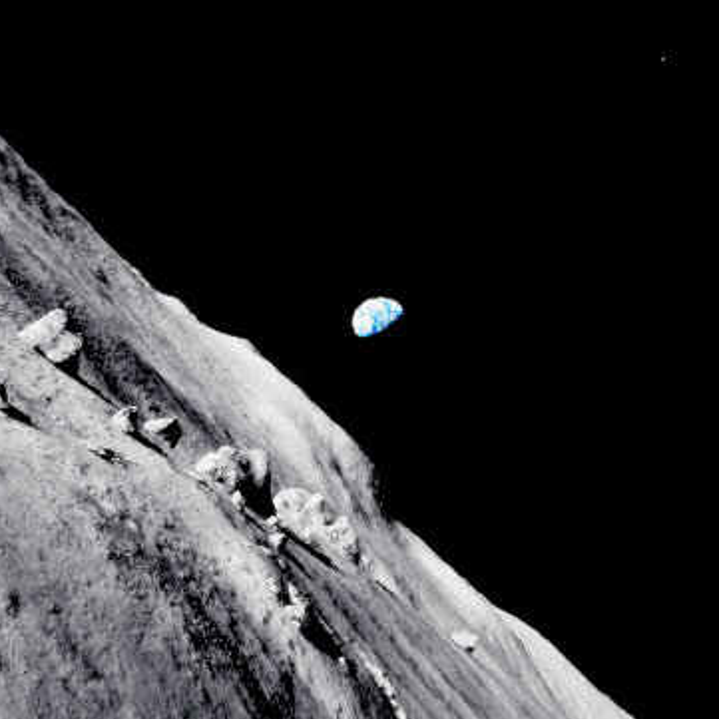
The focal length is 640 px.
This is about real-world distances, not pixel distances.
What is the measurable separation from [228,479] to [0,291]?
34.3 metres

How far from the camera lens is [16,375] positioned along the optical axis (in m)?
44.3

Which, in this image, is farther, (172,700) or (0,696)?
(172,700)

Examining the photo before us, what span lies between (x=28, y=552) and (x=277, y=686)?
12.6 m

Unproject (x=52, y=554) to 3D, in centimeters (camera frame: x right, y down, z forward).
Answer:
(-788, 498, 1568)

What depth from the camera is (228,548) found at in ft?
120

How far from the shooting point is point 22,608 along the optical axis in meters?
11.9

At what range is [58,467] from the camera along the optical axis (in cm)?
2641

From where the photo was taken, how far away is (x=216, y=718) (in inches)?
605

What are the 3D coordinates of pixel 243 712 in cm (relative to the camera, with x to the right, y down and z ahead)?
(-332, 985, 1767)

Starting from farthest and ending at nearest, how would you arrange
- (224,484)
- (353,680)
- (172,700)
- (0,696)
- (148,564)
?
(224,484), (353,680), (148,564), (172,700), (0,696)

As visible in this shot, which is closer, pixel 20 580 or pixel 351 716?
pixel 20 580

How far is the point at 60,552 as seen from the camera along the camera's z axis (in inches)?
640

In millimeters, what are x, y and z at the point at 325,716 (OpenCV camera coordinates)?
(-1563, 14833, 26599)

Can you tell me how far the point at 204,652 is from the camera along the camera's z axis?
19.0 metres

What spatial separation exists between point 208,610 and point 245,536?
2204 centimetres

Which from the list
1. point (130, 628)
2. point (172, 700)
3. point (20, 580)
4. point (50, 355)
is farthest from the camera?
point (50, 355)

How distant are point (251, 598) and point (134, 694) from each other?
796 inches

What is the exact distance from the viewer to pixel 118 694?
12078 mm

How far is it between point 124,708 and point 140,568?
9.81 meters

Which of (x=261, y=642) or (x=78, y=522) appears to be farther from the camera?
(x=261, y=642)

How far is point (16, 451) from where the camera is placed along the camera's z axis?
22747mm

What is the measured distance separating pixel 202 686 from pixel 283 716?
5848 millimetres
